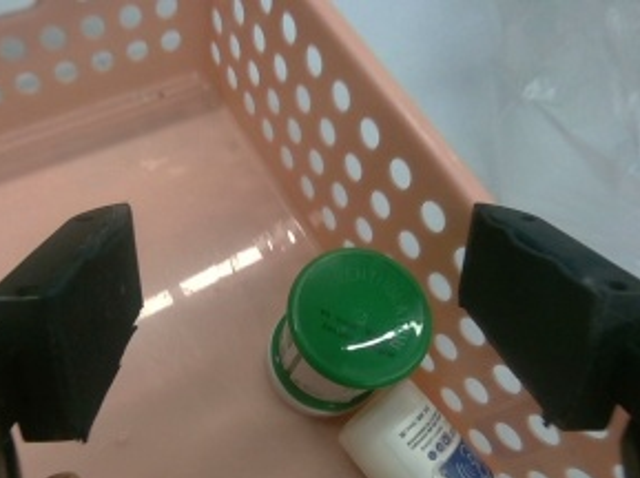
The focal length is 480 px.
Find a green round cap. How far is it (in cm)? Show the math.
Location: (359, 317)
Endpoints: (288, 318), (430, 318)
Size in the image = 430 − 288 = 142 px
Real size ≈ 3.8 cm
Depth = focal length × real size / size in the image = 480 × 3.8 / 142 = 12.8 cm
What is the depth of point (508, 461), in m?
0.14
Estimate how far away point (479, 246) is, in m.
0.10
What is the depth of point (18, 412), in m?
0.07
